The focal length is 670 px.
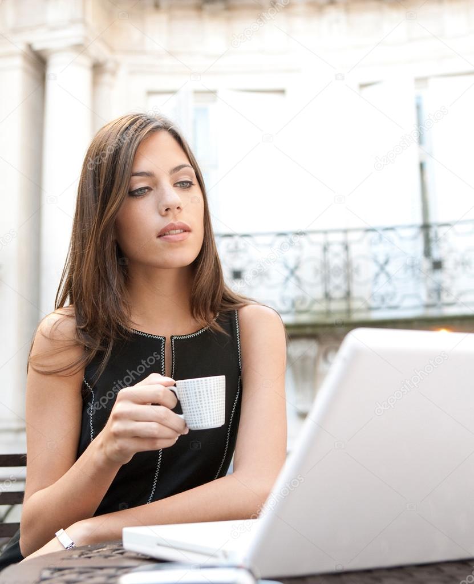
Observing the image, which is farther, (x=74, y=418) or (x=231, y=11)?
(x=231, y=11)

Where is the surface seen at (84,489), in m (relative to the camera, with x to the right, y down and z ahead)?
(-0.26, 0.34, 1.17)

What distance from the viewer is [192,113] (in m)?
7.38

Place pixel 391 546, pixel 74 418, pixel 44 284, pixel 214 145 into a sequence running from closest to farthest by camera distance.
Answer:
pixel 391 546 → pixel 74 418 → pixel 44 284 → pixel 214 145

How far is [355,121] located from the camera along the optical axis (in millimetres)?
7461

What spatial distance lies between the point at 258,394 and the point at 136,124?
70 cm

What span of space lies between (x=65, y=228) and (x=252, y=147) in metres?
2.33

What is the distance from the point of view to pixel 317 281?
7.39 metres

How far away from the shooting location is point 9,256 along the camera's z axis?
650 centimetres

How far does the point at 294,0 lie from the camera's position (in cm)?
746

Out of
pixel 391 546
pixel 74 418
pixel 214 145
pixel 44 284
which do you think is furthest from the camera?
pixel 214 145

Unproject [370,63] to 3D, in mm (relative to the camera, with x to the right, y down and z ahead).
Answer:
(1490, -2557, 7523)

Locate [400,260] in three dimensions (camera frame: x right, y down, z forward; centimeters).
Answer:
(178, -35, 734)

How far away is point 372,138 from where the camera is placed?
294 inches

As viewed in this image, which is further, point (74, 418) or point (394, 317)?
point (394, 317)

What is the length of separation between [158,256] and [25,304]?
17.7 ft

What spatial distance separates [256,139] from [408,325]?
2.65m

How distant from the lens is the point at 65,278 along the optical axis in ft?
6.61

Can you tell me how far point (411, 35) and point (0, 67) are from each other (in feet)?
14.4

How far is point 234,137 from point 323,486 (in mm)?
7239

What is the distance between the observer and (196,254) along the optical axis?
1.55 metres

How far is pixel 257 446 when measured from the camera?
1.42 meters

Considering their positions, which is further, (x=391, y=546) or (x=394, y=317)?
(x=394, y=317)
